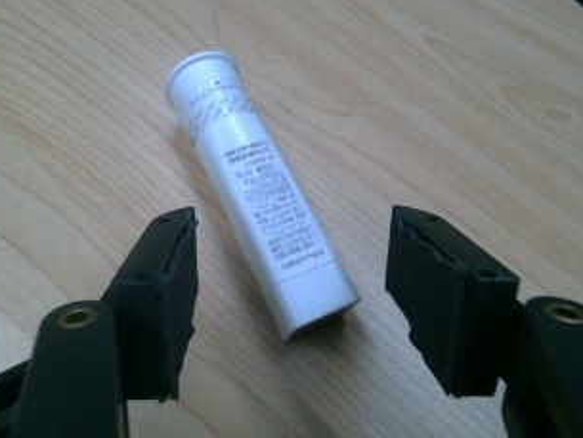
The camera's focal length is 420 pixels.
1. 4 cm of clearance, enough for the white tube?
yes
2. Guess how far the white tube is from the lens. In cm, please. Tell me briefly.
Maybe 11.4 cm.
